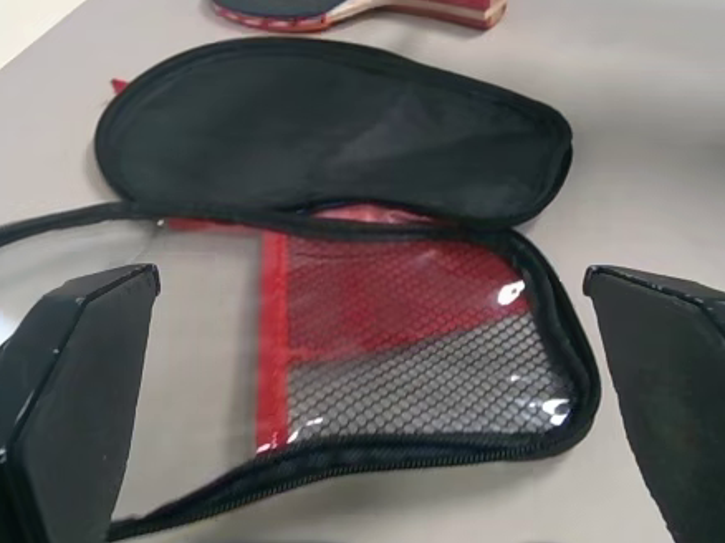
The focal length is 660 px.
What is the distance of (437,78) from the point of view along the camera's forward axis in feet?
1.255

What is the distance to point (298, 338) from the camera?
0.264 metres

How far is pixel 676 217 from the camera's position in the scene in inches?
11.22

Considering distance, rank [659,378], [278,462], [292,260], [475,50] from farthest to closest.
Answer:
[475,50]
[292,260]
[278,462]
[659,378]

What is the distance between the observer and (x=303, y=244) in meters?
0.302

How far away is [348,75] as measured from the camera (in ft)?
1.322

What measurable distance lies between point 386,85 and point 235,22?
0.604ft

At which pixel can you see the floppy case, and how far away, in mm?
(338, 138), 354 mm

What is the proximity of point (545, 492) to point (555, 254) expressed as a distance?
106 millimetres

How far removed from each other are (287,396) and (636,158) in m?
0.200

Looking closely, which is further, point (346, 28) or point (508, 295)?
point (346, 28)

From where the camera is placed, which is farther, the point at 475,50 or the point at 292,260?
the point at 475,50

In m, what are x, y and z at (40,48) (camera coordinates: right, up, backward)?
(-0.271, 0.188, -0.521)

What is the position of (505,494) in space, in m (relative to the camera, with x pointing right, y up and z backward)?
(0.045, -0.070, -0.212)

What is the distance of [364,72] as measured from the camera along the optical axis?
1.320 feet

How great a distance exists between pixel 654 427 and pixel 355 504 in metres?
0.143

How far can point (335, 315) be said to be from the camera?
0.271m

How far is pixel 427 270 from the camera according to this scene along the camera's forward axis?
284 mm
